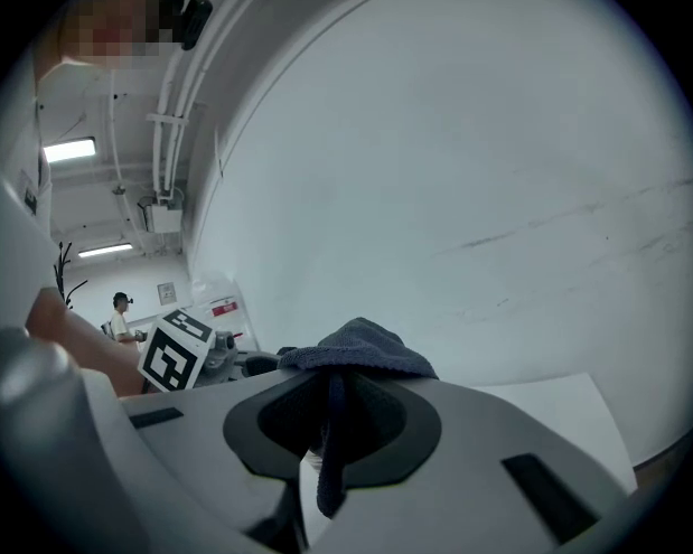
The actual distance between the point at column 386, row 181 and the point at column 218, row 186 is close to 57.8 inches.
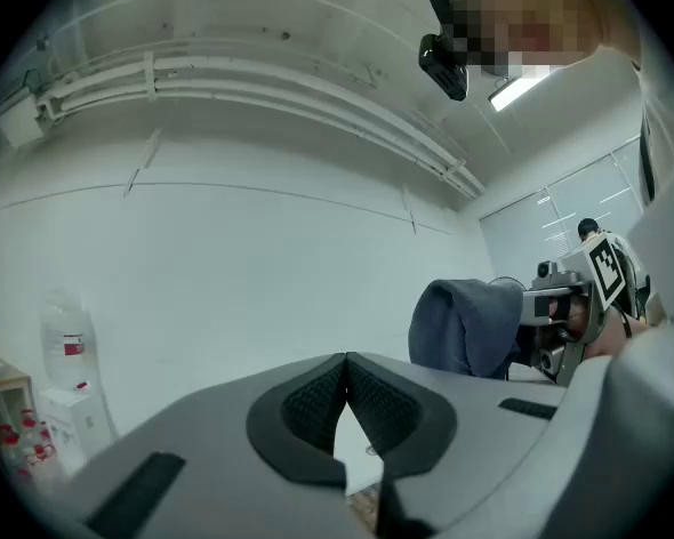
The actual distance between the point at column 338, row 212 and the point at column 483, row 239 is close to 89.3 inches.
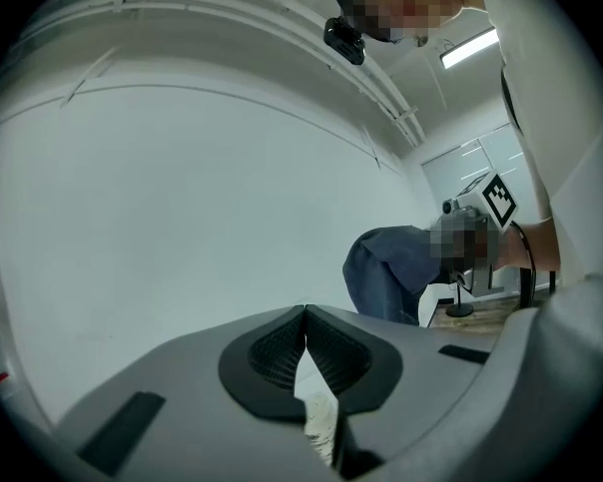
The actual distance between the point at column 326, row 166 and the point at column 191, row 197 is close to 30.6 inches.
